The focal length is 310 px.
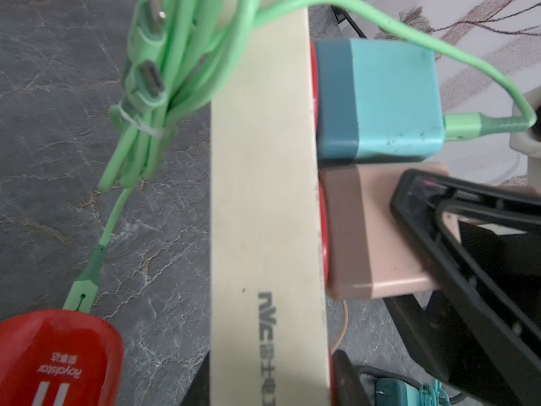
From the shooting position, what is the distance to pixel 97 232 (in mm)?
177

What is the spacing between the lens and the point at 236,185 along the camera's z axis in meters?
0.070

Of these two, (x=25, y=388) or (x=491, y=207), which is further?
(x=25, y=388)

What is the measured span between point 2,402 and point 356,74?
6.13 inches

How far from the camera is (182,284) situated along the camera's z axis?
0.667 ft

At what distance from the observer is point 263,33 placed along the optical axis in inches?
2.86

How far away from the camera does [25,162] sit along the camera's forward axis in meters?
0.163

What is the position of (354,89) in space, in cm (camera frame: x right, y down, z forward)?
(2.5, -3.2, 9.0)

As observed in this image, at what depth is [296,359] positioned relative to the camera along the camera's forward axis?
2.61 inches

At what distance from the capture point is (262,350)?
6.6 centimetres

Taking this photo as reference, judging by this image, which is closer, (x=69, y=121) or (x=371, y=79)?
(x=371, y=79)

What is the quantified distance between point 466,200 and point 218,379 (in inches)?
3.15

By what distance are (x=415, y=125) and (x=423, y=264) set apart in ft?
0.127

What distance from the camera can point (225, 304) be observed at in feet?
0.218

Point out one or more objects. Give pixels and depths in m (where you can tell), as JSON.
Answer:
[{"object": "cream power strip", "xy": [262, 209], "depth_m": 0.069}, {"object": "pink plug", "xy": [365, 233], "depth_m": 0.082}, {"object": "red electric shaver", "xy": [24, 399], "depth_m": 0.113}, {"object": "green cable", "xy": [172, 43]}, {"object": "teal plug", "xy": [379, 100], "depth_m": 0.090}]

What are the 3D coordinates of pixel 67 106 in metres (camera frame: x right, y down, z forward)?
(-0.121, -0.054, 0.185)

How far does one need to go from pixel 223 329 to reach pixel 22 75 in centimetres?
19.0

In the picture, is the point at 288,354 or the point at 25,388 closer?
the point at 288,354
